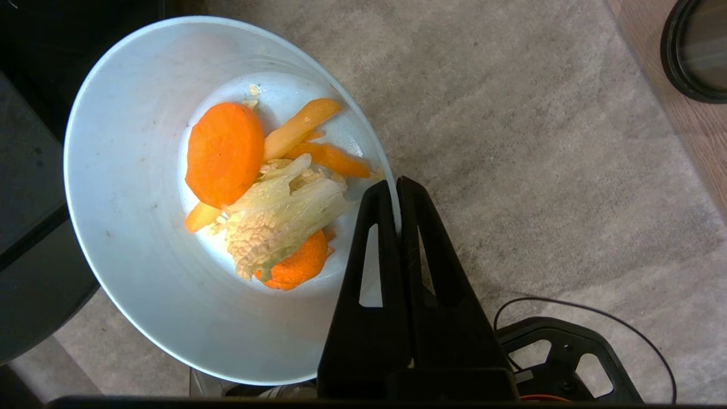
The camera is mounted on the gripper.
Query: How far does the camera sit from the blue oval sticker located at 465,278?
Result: I can't spot any blue oval sticker.
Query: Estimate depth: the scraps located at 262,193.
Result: 5.4 in or so.
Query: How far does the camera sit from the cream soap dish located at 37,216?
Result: The camera can't see the cream soap dish from here.
